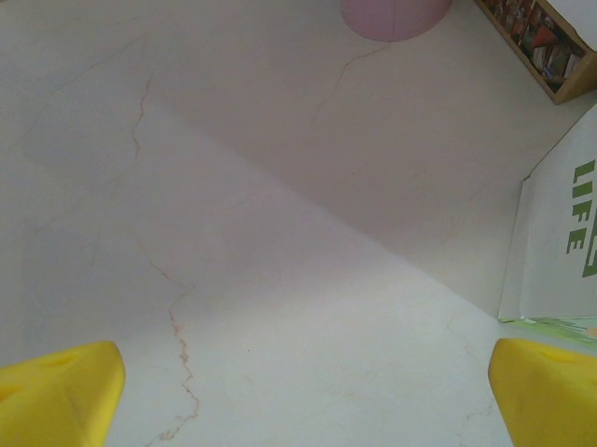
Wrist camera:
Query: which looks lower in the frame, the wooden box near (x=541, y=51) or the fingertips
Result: The fingertips are lower in the frame.
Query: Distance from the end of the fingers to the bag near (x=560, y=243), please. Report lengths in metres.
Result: My estimate: 0.158 metres.
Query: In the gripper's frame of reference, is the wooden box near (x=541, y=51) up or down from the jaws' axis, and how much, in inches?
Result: It's 2.8 inches up.
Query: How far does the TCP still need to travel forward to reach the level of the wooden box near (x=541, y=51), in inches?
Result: 9.5 inches from the fingertips.
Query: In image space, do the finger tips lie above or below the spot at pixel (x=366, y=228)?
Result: In the picture, the finger tips are below the spot at pixel (x=366, y=228).
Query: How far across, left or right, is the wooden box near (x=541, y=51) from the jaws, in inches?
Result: 7.2 inches to the right, approximately.
